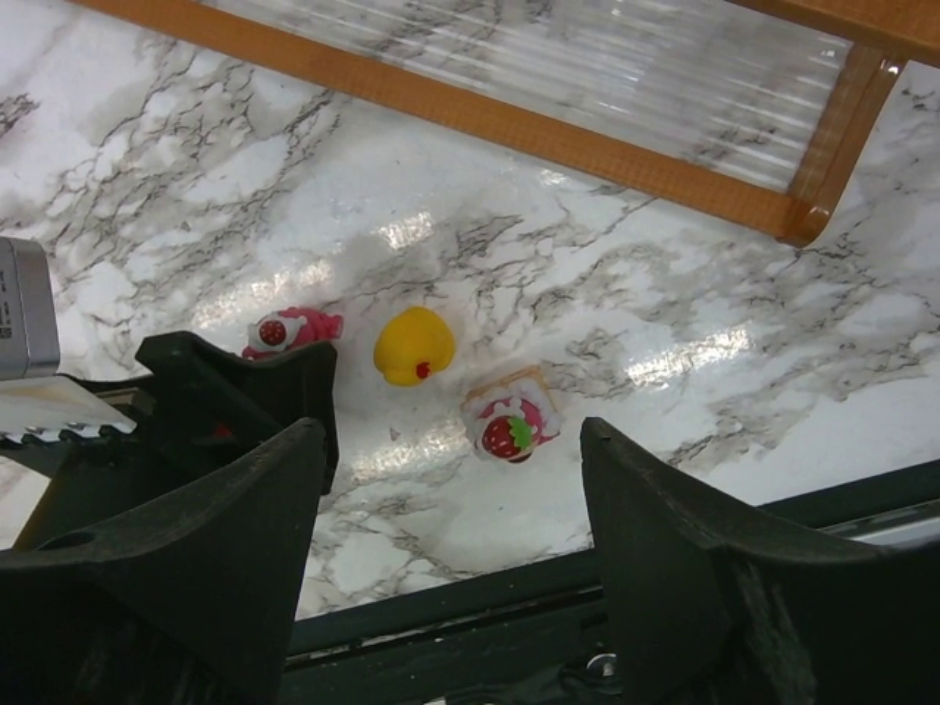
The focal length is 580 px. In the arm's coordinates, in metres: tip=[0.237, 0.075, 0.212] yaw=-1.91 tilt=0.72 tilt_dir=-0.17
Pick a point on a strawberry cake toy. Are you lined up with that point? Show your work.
Strawberry cake toy: pixel (288, 329)
Going straight down, the gripper lands at: (514, 334)
Error right in the picture ≈ -0.115 m
Error up in the picture ≈ 0.009 m
Picture right, in the arm's axes = (cos(yaw), sin(yaw)) = (cos(-1.91), sin(-1.91)) = (-0.333, -0.943)
Picture up, in the arm's axes = (-sin(yaw), cos(yaw)) = (0.943, -0.333)
Move = error right × picture right + error up × picture up = -0.115 × (-0.333, -0.943) + 0.009 × (0.943, -0.333) = (0.047, 0.105) m
Goal = tip + move = (0.237, 0.075) + (0.047, 0.105) = (0.284, 0.180) m
Distance to move = √(0.047² + 0.105²) = 0.115 m
Lined up (within 0.02 m)? 0.115 ≥ 0.02, so no
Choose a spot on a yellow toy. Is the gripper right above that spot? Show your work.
Yellow toy: pixel (416, 345)
Going straight down, the gripper lands at: (514, 334)
Error right in the picture ≈ -0.047 m
Error up in the picture ≈ 0.000 m
Picture right, in the arm's axes = (cos(yaw), sin(yaw)) = (cos(-1.91), sin(-1.91)) = (-0.333, -0.943)
Picture up, in the arm's axes = (-sin(yaw), cos(yaw)) = (0.943, -0.333)
Move = error right × picture right + error up × picture up = -0.047 × (-0.333, -0.943) + 0.000 × (0.943, -0.333) = (0.016, 0.044) m
Goal = tip + move = (0.237, 0.075) + (0.016, 0.044) = (0.253, 0.119) m
Distance to move = √(0.016² + 0.044²) = 0.047 m
Lined up (within 0.02 m)? 0.047 ≥ 0.02, so no
